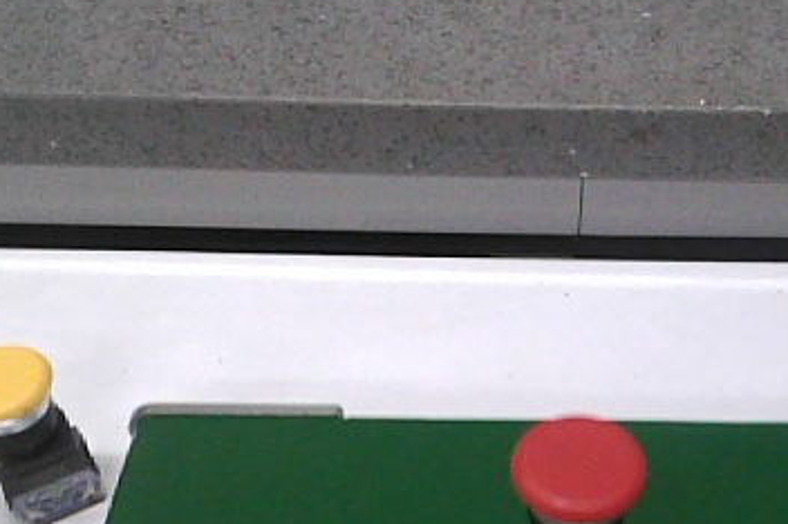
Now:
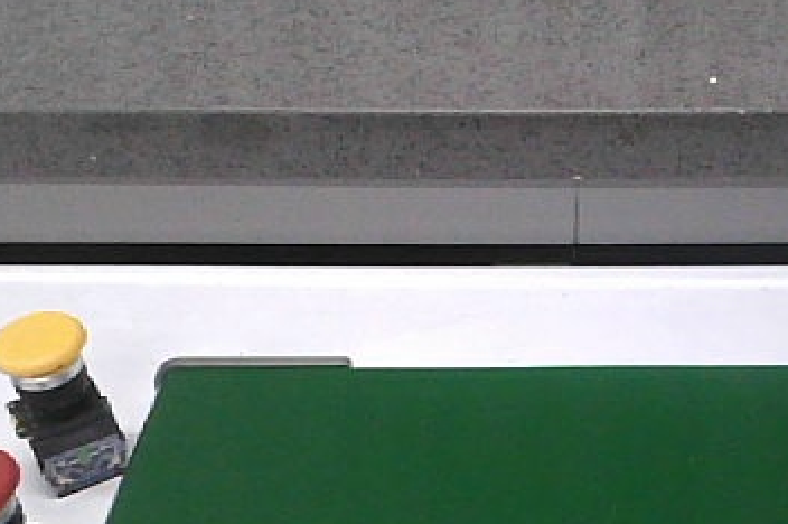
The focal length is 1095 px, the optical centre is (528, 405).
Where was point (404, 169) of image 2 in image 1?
[396, 160]
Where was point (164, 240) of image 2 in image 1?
[134, 225]
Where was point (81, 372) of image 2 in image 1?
[50, 410]
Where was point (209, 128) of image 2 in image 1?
[181, 115]
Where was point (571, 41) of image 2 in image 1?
[579, 14]
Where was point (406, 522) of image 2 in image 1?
out of view
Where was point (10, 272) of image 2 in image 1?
out of view
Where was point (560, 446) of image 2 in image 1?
hidden
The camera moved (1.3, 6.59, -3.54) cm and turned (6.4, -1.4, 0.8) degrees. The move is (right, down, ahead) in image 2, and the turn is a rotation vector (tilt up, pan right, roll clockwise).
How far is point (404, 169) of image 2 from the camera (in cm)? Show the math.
In image 1: (396, 160)
Lens distortion: small
With the camera's turn undone = (396, 160) rotated by (-6.4, 1.4, -0.8) degrees = (423, 288)
Disparity in y = 288 − 169 = 119 px
Pixels from centre = 288 − 405 = -117 px
Depth = (focal length × move down − pixels from centre × move ahead) / disparity = (1095 × 6.59 − (-117) × (-3.54)) / 119 = (7216.05 − 414.18) / 119 = 6801.87 / 119 = 57.2 cm
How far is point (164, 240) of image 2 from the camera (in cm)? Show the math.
In image 1: (134, 225)
Lens distortion: small
With the camera's turn undone = (134, 225) rotated by (-6.4, 1.4, -0.8) degrees = (167, 355)
Disparity in y = 355 − 240 = 115 px
Pixels from centre = 355 − 405 = -50 px
Depth = (focal length × move down − pixels from centre × move ahead) / disparity = (1095 × 6.59 − (-50) × (-3.54)) / 115 = (7216.05 − 177) / 115 = 7039.05 / 115 = 61.2 cm
